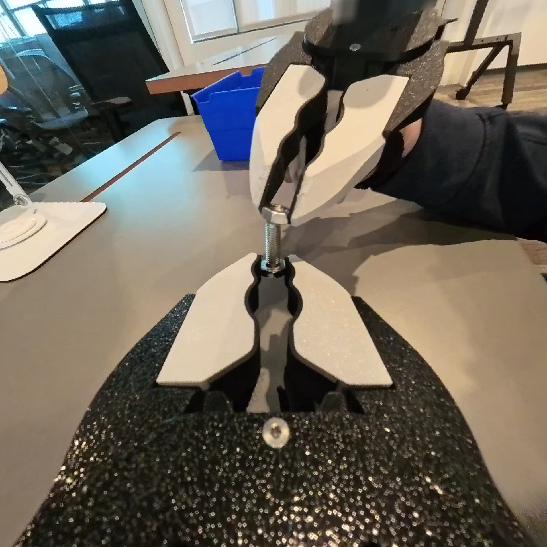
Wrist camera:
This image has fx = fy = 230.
farther one between the hex nut at (275, 213) and the grey table at (103, 310)	grey table
front-most of point (282, 540), point (432, 84)	point (282, 540)
depth at point (71, 201) (inches)	16.1
which farther point (200, 40) vs point (455, 187)	point (200, 40)
point (494, 402) z distance from camera (inches)	5.3
camera depth of point (531, 469) (inches)	4.5
straight-line distance the hex nut at (275, 213) to the grey table at (103, 310) (inches)	8.4
